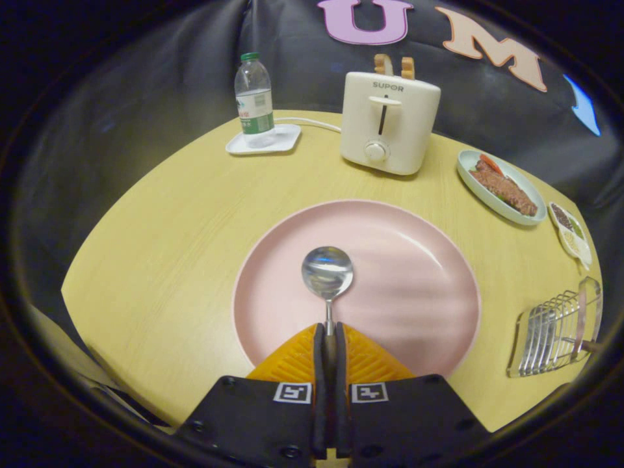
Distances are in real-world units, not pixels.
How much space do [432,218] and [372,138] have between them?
14.8cm

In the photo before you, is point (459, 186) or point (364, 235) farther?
point (459, 186)

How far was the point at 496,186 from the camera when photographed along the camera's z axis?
0.23 metres

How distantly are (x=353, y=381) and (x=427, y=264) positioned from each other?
158mm

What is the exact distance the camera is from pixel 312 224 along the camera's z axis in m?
0.22

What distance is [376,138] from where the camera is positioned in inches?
9.90

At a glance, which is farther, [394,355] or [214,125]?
[214,125]

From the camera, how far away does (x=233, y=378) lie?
0.06 m

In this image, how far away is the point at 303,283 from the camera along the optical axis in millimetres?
187

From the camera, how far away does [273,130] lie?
1.215 feet

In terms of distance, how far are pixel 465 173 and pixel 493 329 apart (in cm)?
26.9

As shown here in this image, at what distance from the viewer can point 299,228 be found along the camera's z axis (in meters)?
0.21

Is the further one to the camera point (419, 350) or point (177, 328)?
point (177, 328)

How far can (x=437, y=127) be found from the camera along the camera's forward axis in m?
0.49

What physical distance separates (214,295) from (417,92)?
1.126ft

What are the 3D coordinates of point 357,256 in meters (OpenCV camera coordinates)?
(0.043, 0.025, 0.201)

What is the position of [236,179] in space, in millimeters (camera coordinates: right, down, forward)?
(-122, -101, 317)

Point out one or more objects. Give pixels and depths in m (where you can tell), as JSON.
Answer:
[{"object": "spoon", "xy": [327, 273], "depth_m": 0.182}, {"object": "pale wooden counter", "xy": [172, 214], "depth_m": 0.278}, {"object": "pink plate", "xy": [407, 259], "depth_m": 0.193}, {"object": "water bottle", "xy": [253, 97]}, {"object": "small tray", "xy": [286, 139], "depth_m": 0.389}, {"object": "toaster", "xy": [389, 123], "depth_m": 0.226}]
